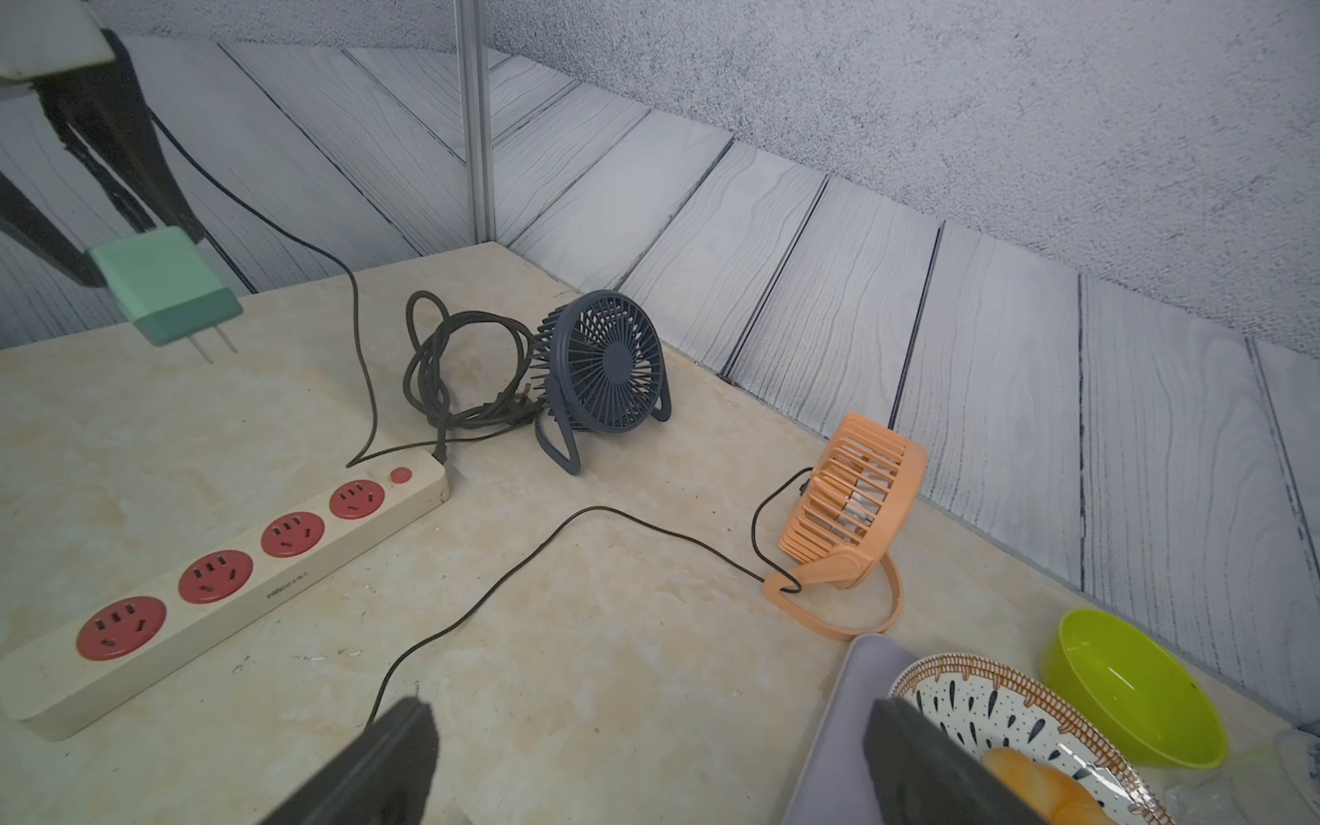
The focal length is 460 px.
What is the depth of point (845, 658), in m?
0.36
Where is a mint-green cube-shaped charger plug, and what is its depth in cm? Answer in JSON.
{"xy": [172, 296], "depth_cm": 23.1}
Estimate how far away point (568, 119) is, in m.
0.61
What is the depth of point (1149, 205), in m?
0.36
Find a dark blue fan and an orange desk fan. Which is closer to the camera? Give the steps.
Dark blue fan: at (598, 342), depth ≈ 42.2 cm
Orange desk fan: at (850, 513), depth ≈ 33.4 cm
Compare the depths: 33.4 < 42.2
Closer to the camera: orange desk fan
